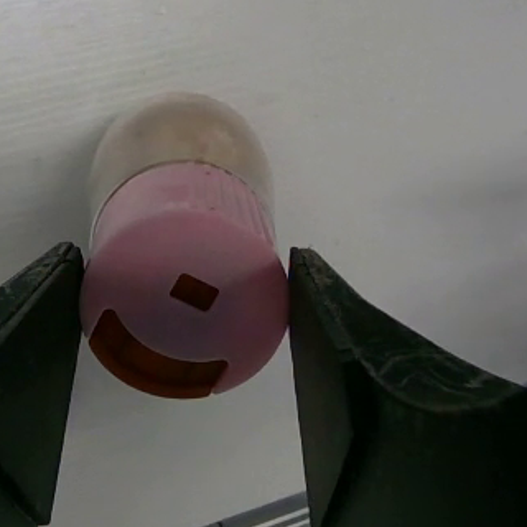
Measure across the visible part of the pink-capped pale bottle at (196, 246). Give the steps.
Real size ≈ 3.9 cm
Endpoints: (91, 246), (274, 246)
Size in the image = 274 - 91 = 183 px
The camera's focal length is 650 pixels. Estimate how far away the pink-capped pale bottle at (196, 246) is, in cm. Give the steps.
Depth = focal length * real size / size in the image = 650 * 3.9 / 183 = 13.9 cm
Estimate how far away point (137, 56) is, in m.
0.27
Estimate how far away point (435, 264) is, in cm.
33.1
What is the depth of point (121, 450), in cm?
30.8
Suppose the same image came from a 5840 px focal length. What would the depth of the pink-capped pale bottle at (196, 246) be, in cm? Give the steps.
Depth = focal length * real size / size in the image = 5840 * 3.9 / 183 = 124.5 cm
